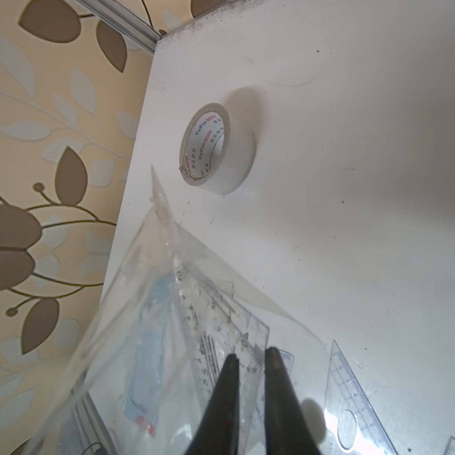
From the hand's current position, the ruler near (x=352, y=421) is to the right.
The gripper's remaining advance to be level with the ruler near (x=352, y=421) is 5cm.
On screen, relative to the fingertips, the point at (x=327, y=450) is lower.
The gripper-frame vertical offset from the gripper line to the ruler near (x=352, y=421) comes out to 14cm down.
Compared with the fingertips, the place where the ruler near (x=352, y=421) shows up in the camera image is lower.
